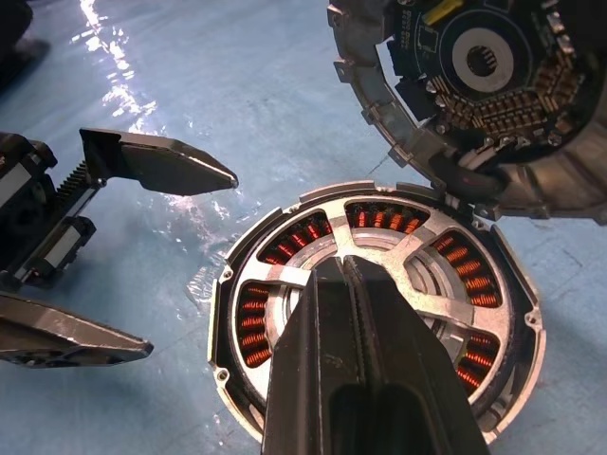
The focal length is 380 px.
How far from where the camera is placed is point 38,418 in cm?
13.9

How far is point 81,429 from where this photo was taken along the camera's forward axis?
13.3 centimetres

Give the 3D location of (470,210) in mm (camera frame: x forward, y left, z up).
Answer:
(121, -55, 6)

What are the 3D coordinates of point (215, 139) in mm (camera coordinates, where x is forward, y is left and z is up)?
(247, 56, 59)

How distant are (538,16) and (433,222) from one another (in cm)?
6.3

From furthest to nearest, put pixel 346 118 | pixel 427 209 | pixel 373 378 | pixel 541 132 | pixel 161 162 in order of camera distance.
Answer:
pixel 346 118, pixel 161 162, pixel 427 209, pixel 541 132, pixel 373 378

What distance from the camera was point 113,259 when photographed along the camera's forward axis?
190 millimetres

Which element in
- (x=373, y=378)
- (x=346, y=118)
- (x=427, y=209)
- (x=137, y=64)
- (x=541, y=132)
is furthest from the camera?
(x=137, y=64)

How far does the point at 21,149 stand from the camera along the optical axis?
146mm

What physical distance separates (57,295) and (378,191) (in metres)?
0.159

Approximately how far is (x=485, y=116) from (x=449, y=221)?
0.117 feet

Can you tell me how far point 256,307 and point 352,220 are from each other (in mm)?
45

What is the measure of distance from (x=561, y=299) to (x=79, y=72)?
0.464 meters

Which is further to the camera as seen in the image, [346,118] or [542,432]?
[346,118]

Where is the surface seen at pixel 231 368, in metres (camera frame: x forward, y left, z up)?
(0.105, 0.019, -0.039)

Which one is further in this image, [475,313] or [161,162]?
[161,162]

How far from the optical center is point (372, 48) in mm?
109

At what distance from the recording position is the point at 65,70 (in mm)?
411

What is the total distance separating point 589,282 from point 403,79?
9.8 cm

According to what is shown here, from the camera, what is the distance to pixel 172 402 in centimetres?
13.3

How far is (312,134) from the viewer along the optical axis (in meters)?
0.229

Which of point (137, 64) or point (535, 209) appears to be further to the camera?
point (137, 64)

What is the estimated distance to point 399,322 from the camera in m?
0.070
